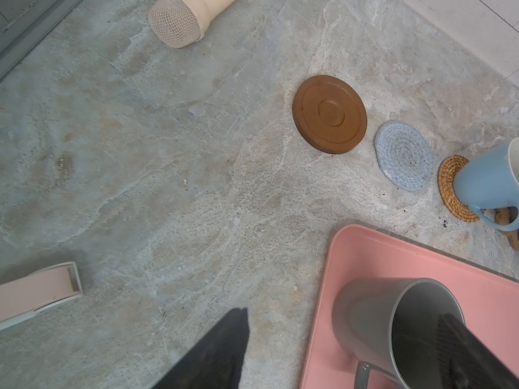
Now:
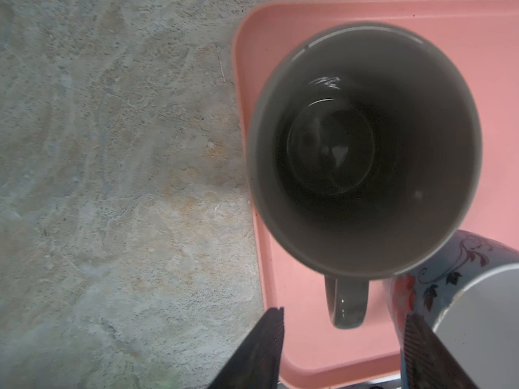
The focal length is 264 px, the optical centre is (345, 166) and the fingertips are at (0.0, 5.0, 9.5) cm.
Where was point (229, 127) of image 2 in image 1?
[309, 280]
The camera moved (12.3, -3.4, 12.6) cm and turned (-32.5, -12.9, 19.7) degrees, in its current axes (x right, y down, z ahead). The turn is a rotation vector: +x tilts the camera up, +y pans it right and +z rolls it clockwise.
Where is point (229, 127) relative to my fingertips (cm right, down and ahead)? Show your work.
Match in image 1: (309, 280)
Lens distortion: small
Corrected for the turn = (309, 280) rotated by (32.5, 12.9, -19.7) degrees = (382, 121)
Shift in x = 382 - 229 = 153 px
Pixels from centre = 382 - 345 = 37 px
Depth = (focal length × move right - pixels from centre × move ahead) / shift = (264 × 12.3 - 37 × 12.6) / 153 = (3247.2 - 466.2) / 153 = 2781 / 153 = 18.2 cm
Right of the camera = (x - centre x) × depth / focal length = (229 - 345) × 18.2 / 264 = -8.0 cm
Down from the camera = (y - centre y) × depth / focal length = (127 - 166) × 18.2 / 264 = -2.7 cm
Offset = (right, down, depth) - fingertips = (-8.0, -2.7, 18.2) - (0.0, 5.0, 9.5) = (-8.0, -7.7, 8.7) cm
Between the fingers? no
